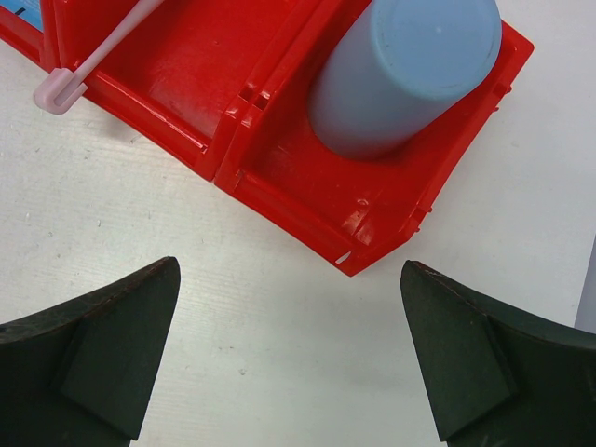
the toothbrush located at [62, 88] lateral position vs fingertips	left by 138 mm
